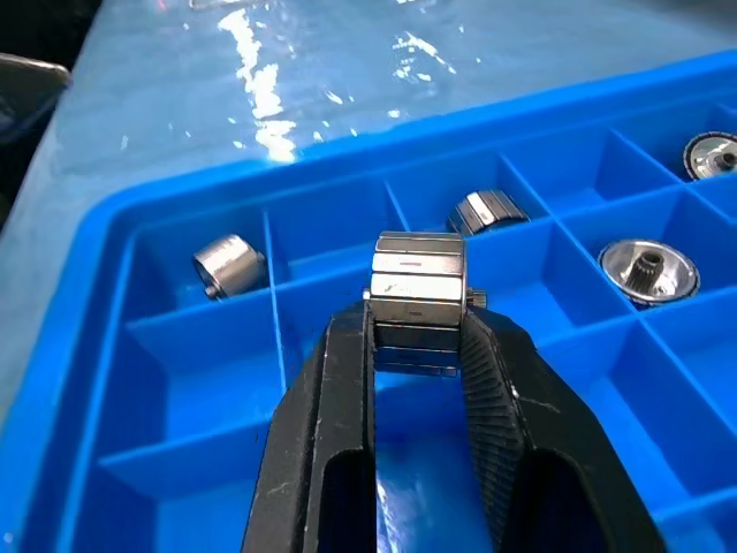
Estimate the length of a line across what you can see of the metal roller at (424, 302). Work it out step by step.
True span: about 3.3 cm
Edge pixels: (420, 371), (429, 233)
Apparent span = sqrt((429 - 420)^2 + (371 - 233)^2) = 138 px
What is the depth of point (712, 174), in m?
0.18
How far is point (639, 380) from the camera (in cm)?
13.5
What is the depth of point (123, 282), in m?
0.15
